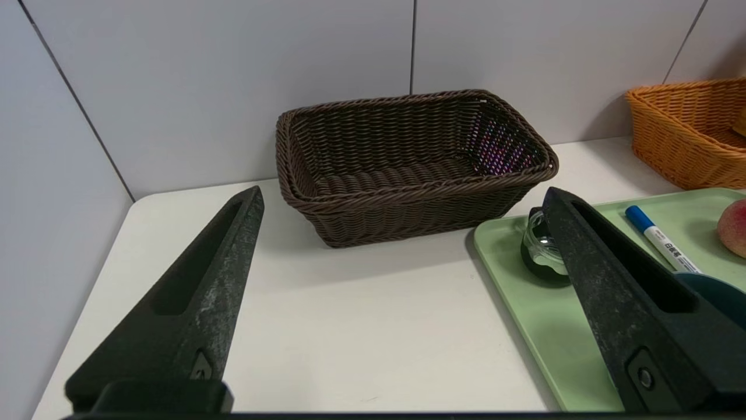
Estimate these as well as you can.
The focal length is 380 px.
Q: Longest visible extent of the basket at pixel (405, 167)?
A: Somewhere around 292 millimeters.
